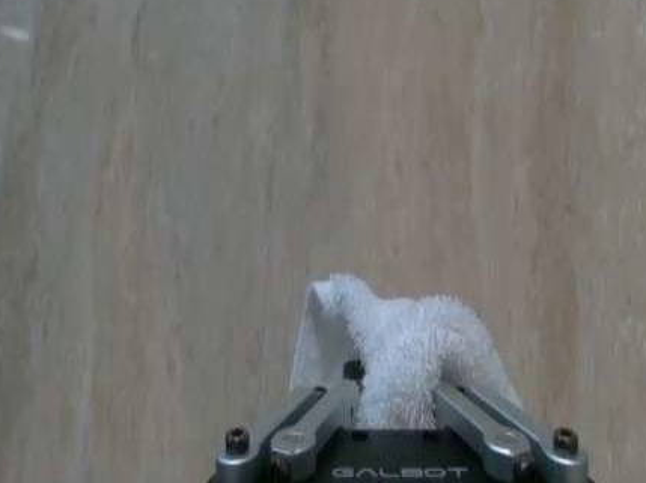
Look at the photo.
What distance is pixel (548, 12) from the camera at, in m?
Roughly 0.299 m from the viewpoint.
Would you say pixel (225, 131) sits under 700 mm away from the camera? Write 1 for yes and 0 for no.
1
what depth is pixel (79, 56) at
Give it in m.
Close to 0.309 m.
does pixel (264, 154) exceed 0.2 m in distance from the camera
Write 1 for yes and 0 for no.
1
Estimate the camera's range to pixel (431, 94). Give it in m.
0.297 m.
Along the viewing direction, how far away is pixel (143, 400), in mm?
Roughly 287 mm.
